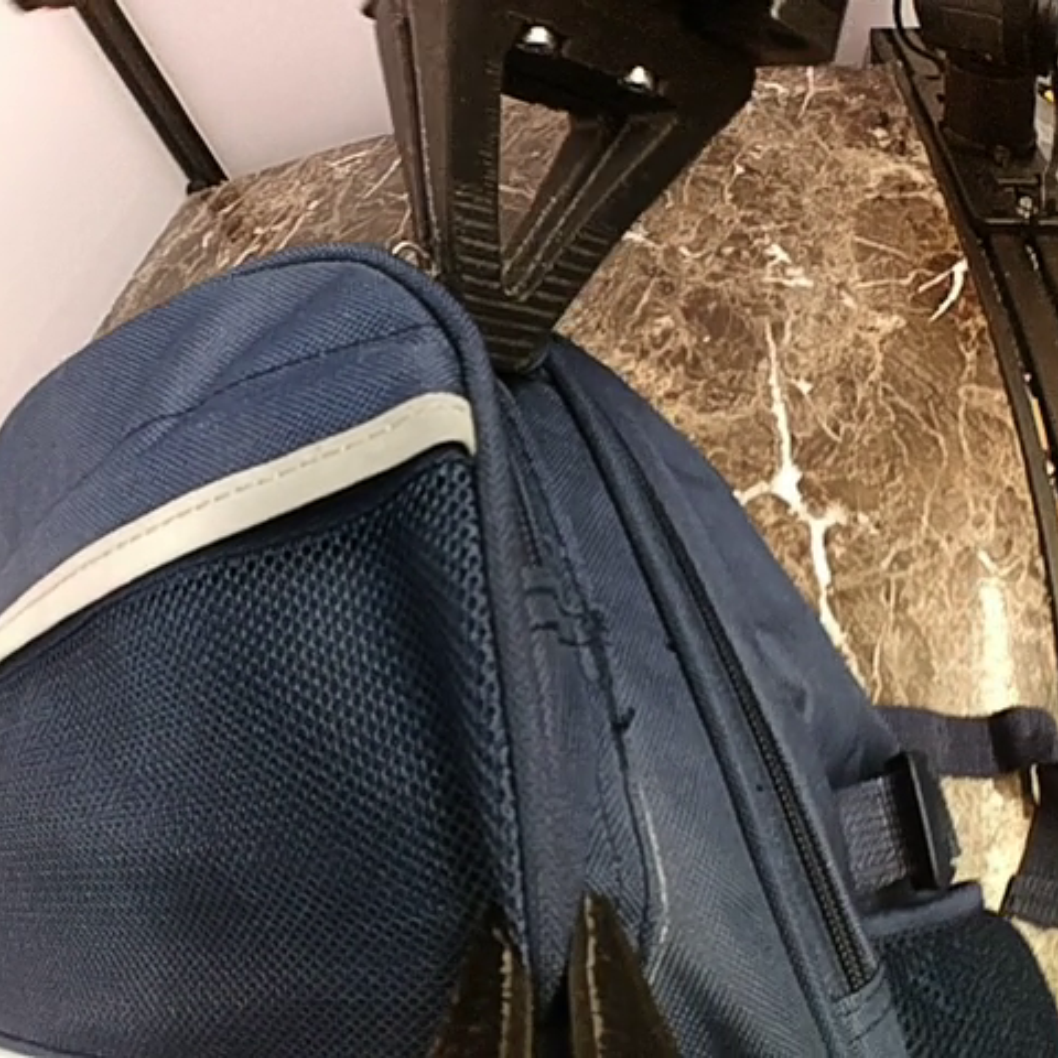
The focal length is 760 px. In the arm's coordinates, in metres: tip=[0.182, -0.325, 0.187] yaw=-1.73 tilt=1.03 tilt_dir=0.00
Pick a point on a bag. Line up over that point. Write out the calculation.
Bag: pixel (404, 715)
Going straight down, the gripper lands at: (552, 932)
Gap right in the picture ≈ -0.015 m
Gap up in the picture ≈ 0.028 m
Picture right, in the arm's axes = (cos(yaw), sin(yaw)) = (cos(-1.73), sin(-1.73)) = (-0.159, -0.987)
Picture up, in the arm's axes = (-sin(yaw), cos(yaw)) = (0.987, -0.159)
Move = gap right * picture right + gap up * picture up = -0.015 * (-0.159, -0.987) + 0.028 * (0.987, -0.159) = (0.030, 0.010) m
Goal = tip + move = (0.182, -0.325) + (0.030, 0.010) = (0.212, -0.315) m
Distance to move = sqrt(0.030^2 + 0.010^2) = 0.032 m
Lined up already (within 0.02 m)? 0.032 >= 0.02, so no
